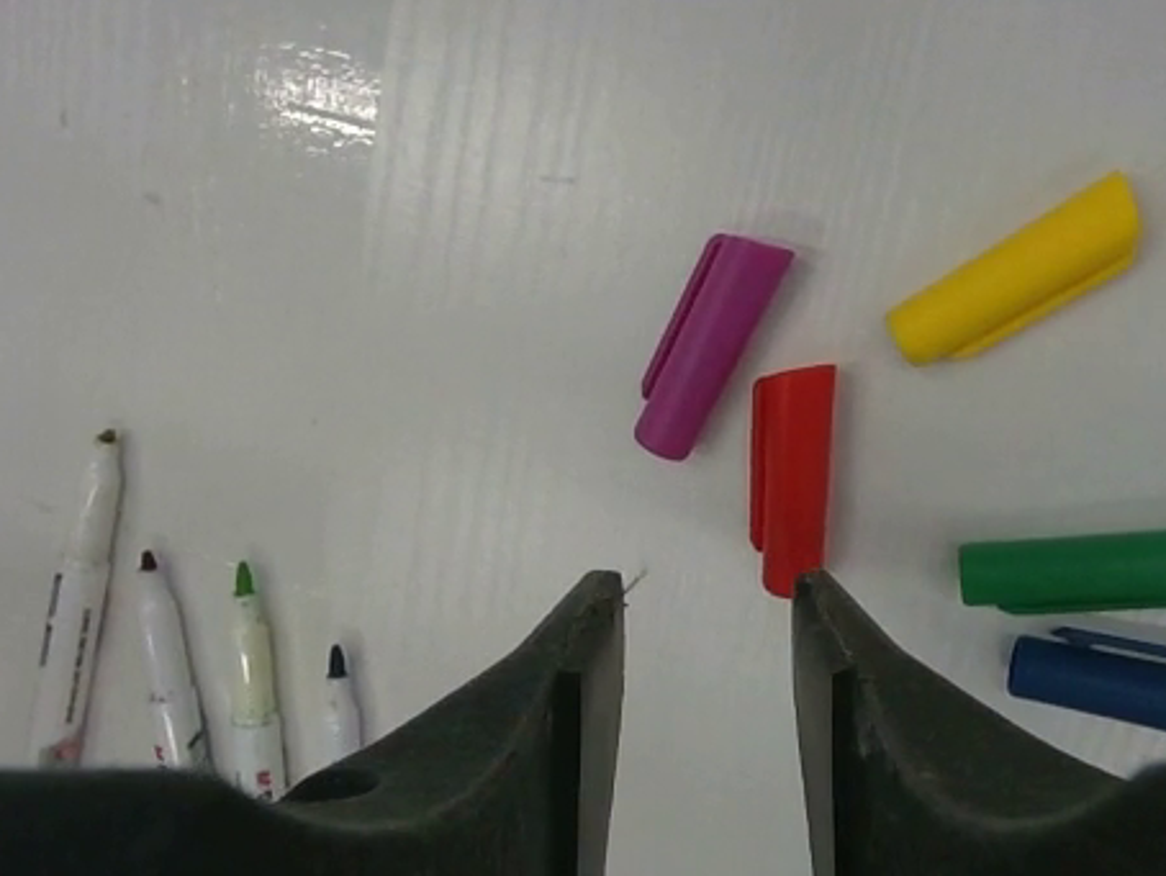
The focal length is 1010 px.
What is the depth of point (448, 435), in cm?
19.4
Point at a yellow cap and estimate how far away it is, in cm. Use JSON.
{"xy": [1064, 253], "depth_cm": 15.6}
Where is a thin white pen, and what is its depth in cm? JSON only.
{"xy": [83, 574], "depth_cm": 21.4}
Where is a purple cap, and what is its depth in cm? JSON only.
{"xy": [738, 276], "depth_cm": 16.8}
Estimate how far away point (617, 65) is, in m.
0.170
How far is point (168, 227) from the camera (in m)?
0.195
